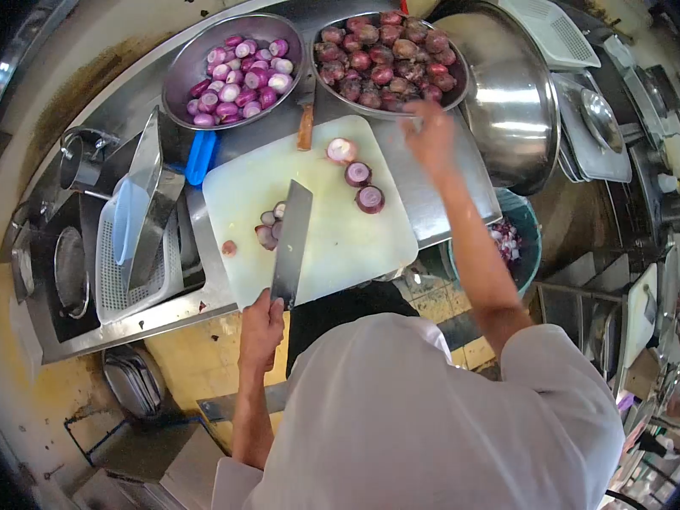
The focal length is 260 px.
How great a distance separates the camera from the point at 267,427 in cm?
34.3

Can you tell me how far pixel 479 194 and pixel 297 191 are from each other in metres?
0.41

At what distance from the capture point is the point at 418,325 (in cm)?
46.4

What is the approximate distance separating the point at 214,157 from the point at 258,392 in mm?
486

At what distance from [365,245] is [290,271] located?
15.4 cm

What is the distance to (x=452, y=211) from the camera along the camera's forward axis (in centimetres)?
34.7

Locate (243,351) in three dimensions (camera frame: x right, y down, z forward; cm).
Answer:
(-15.0, 14.9, 36.5)

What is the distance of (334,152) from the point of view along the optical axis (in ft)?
1.58

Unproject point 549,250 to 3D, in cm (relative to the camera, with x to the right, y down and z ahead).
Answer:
(144.1, -3.1, 137.0)

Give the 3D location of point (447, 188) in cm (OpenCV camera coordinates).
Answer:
(15.1, -9.5, 33.9)

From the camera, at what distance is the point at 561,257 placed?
1290mm

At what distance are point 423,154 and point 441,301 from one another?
51.66 inches

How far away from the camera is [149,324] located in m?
0.57

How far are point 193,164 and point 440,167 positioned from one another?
500 mm

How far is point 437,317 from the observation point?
1.44 m

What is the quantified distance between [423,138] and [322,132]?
242mm

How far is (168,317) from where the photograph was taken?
562 millimetres

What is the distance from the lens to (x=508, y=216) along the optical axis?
0.97 m
